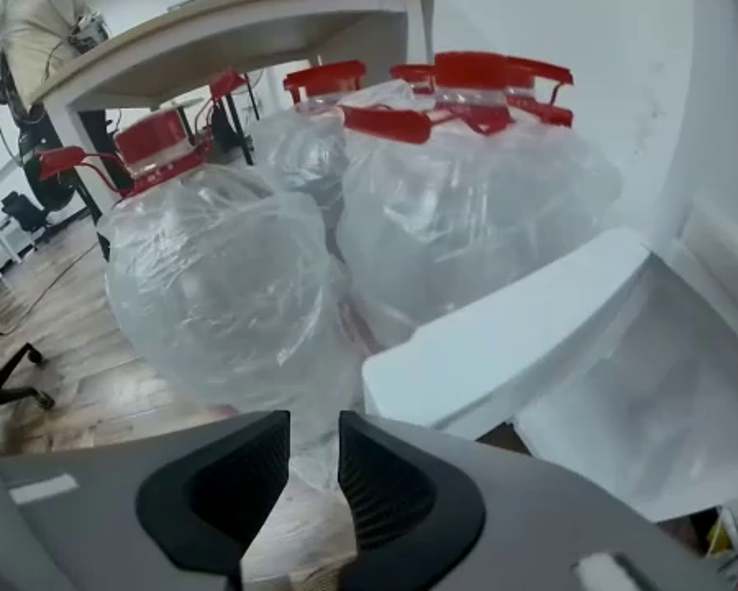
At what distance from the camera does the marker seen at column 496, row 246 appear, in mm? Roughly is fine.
Not found.
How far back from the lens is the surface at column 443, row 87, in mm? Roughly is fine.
Approximately 168 mm.
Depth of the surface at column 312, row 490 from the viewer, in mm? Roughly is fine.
Approximately 349 mm.
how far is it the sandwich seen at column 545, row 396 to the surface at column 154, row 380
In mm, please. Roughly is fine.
No sandwich visible.
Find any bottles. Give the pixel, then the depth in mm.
column 227, row 286, 158 mm
